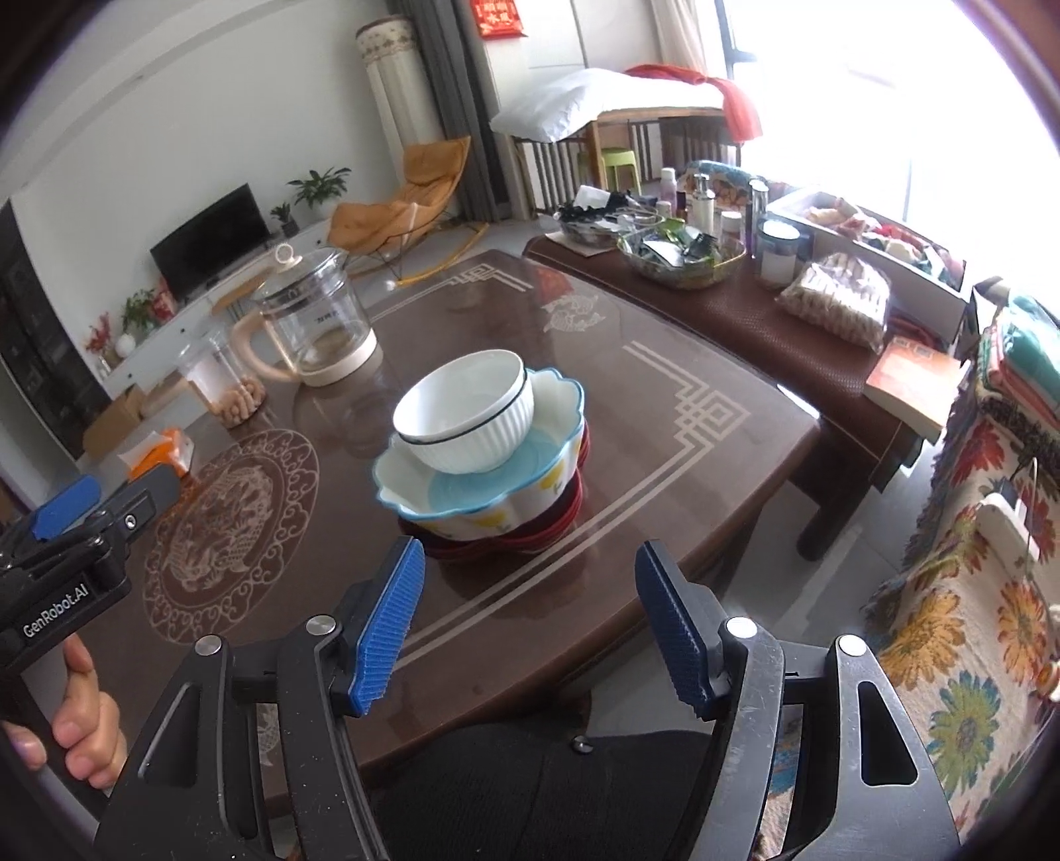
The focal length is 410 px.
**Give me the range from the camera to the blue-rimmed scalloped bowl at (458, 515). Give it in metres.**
0.248 m.

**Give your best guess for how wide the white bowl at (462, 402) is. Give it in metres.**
0.102 m.

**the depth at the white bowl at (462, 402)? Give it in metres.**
0.331 m.

